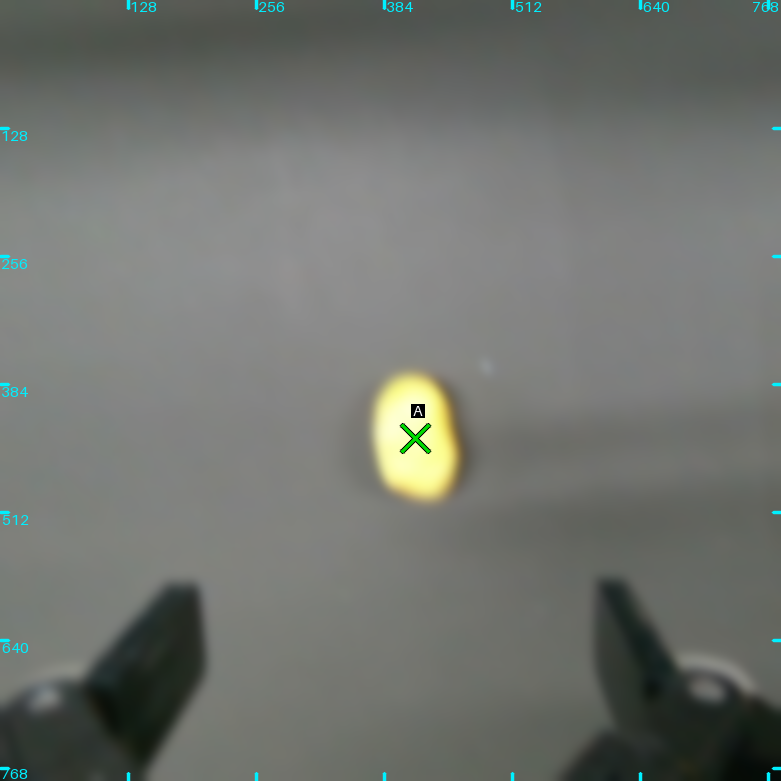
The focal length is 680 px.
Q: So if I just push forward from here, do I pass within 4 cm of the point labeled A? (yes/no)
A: Yes
